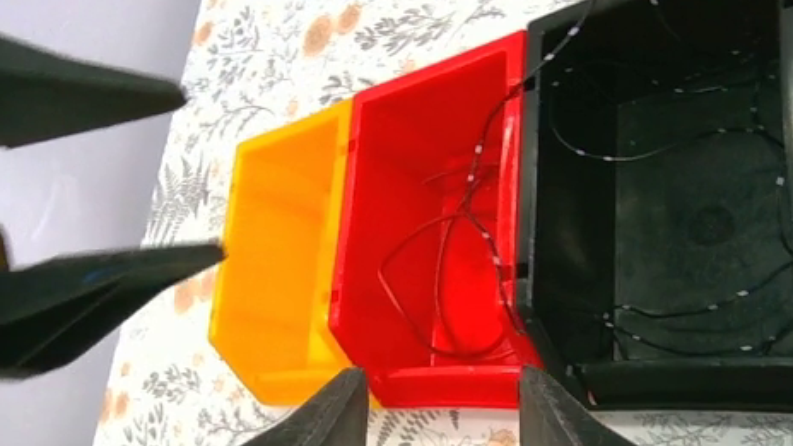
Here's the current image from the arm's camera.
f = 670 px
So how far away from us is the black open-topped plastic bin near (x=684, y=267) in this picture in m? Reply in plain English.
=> Along the camera's viewing axis, the black open-topped plastic bin near (x=684, y=267) is 0.322 m out.
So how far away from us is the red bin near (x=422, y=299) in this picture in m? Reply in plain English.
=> Along the camera's viewing axis, the red bin near (x=422, y=299) is 0.412 m out.
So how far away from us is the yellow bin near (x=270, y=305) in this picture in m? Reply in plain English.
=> Along the camera's viewing axis, the yellow bin near (x=270, y=305) is 0.469 m out.
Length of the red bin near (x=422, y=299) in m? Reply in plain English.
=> The real-world length of the red bin near (x=422, y=299) comes to approximately 0.181 m.
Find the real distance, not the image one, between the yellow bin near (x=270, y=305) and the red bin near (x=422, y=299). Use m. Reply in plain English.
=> The Euclidean distance from the yellow bin near (x=270, y=305) to the red bin near (x=422, y=299) measures 0.122 m.
